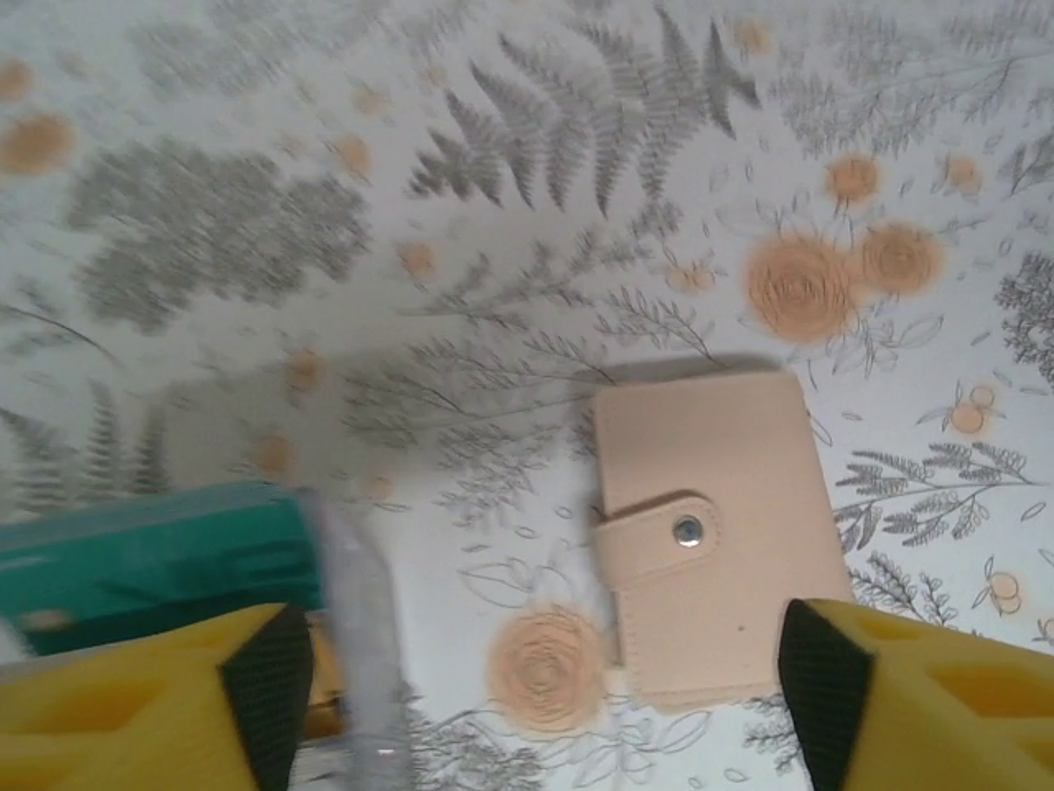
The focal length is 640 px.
Question: From this photo, how wide is the card holder?
A. 4 centimetres
B. 8 centimetres
C. 5 centimetres
D. 2 centimetres
Answer: B

Question: Find the depth of the card holder.
A. 35 centimetres
B. 21 centimetres
C. 97 centimetres
D. 59 centimetres
Answer: B

